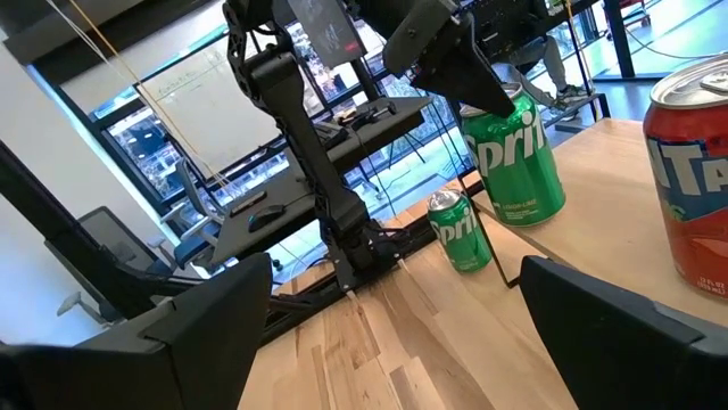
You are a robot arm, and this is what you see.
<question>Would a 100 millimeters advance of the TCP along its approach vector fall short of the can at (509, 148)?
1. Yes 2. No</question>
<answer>1.</answer>
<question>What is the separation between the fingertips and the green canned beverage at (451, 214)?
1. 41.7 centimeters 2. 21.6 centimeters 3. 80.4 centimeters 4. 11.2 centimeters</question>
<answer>1.</answer>
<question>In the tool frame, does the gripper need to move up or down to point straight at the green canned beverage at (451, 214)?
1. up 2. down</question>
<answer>2.</answer>
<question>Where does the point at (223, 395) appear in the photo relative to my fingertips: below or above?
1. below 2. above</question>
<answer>1.</answer>
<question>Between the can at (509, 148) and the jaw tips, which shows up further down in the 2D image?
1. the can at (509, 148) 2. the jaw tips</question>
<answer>2.</answer>
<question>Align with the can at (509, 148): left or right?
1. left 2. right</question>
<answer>2.</answer>
